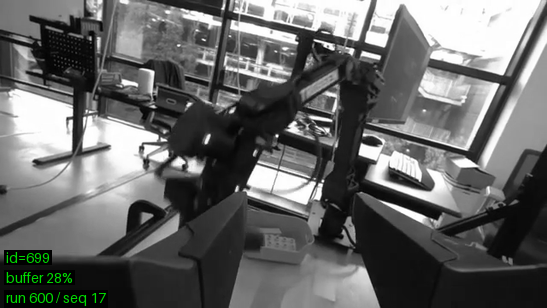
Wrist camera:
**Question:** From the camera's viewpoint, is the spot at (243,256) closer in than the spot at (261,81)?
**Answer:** yes

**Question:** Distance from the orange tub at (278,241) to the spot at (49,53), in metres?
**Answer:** about 2.31 meters

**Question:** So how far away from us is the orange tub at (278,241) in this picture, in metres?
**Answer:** about 0.57 meters

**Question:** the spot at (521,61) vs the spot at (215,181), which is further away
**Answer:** the spot at (521,61)

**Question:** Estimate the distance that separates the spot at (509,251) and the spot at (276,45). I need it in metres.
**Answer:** about 3.19 meters

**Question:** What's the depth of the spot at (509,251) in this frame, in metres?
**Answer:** about 0.60 meters

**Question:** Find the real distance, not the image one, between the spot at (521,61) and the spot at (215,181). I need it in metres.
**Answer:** about 3.77 meters

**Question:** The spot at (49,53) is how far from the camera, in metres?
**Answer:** about 1.94 meters

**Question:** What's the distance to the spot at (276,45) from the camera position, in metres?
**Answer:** about 3.34 meters

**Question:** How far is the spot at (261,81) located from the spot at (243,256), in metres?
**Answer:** about 3.13 meters

